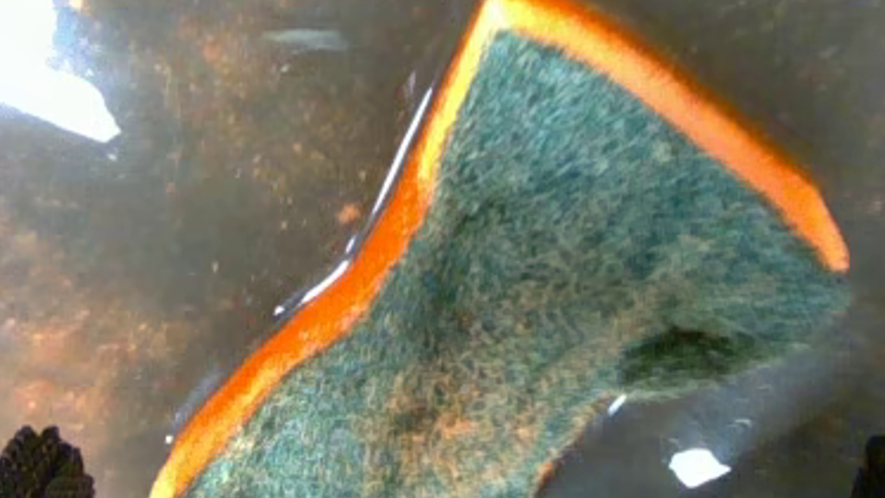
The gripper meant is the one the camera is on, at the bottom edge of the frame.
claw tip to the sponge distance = 37 mm
